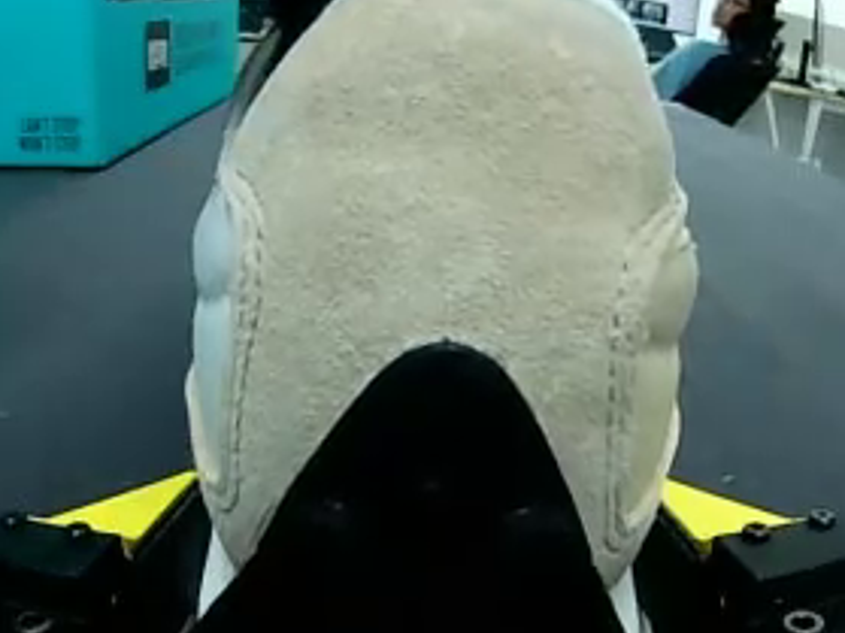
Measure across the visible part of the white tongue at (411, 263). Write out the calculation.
Real span ≈ 6.6 cm
Endpoints: (194, 254), (693, 275)
Apparent span = sqrt((693 - 194)^2 + (275 - 254)^2) = 499 px
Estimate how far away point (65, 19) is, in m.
0.35
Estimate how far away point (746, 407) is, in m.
0.19
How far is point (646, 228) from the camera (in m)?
0.08
